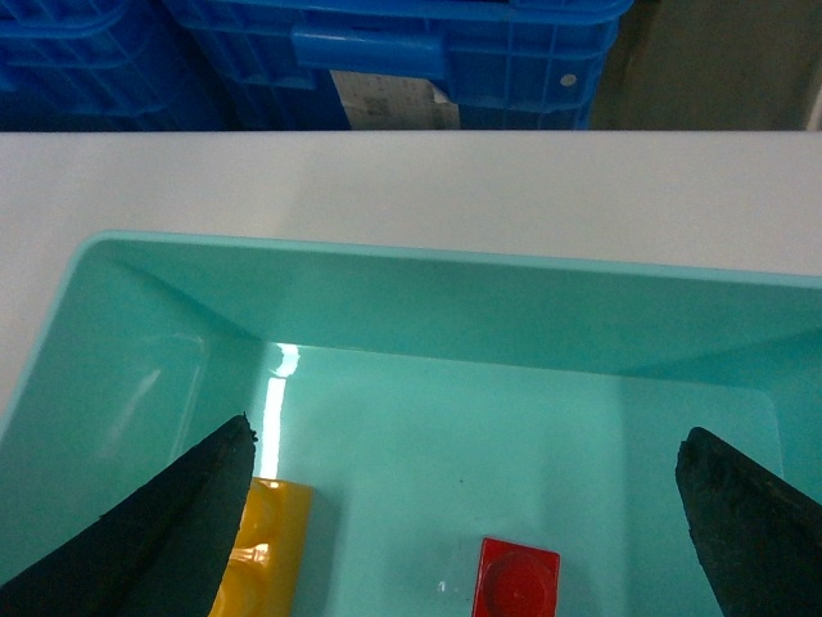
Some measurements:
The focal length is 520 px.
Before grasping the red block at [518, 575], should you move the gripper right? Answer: Yes.
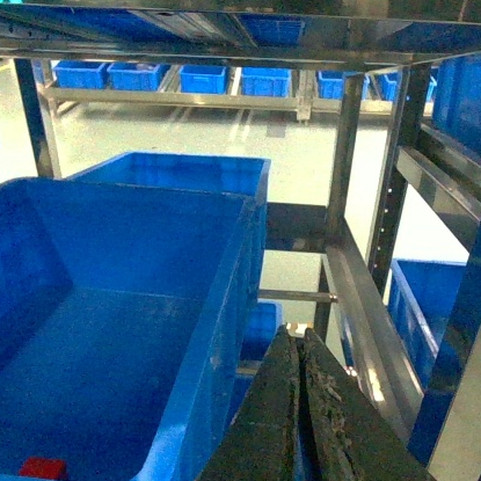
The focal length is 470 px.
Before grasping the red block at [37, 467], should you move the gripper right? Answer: No.
